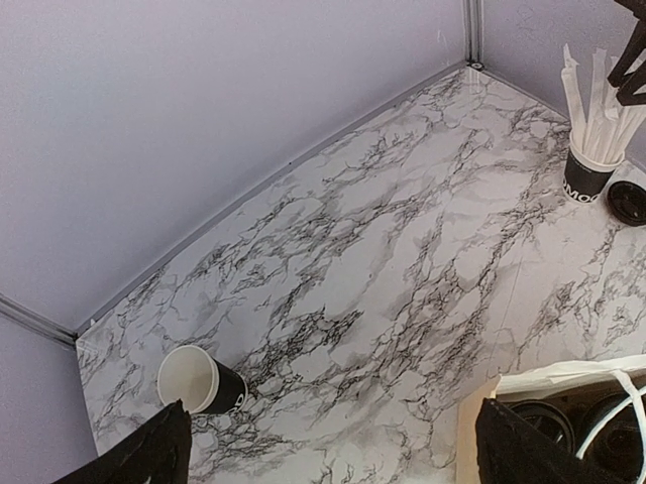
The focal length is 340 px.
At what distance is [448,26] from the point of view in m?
0.632

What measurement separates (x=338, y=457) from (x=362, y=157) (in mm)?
495

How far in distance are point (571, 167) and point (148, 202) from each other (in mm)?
701

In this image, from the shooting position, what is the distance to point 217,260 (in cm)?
58.5

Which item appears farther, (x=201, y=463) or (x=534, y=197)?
(x=534, y=197)

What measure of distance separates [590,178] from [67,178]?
80.6 centimetres

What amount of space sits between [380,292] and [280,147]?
13.80 inches

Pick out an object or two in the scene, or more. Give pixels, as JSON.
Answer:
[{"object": "bag", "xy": [468, 439]}]

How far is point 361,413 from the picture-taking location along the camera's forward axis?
393 mm

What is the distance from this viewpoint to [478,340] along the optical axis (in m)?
0.396

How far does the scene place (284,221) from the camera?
588 millimetres

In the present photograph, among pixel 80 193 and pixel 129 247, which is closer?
pixel 80 193

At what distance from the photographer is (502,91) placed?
0.616m

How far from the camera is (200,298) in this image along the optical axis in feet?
1.815

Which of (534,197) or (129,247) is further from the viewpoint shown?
(129,247)

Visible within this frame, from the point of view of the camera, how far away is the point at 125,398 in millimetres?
491

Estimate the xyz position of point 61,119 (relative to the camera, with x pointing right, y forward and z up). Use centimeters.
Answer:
(-40.1, 37.5, 19.4)

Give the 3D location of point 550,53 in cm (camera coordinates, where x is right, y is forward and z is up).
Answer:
(46.6, 53.3, 41.1)
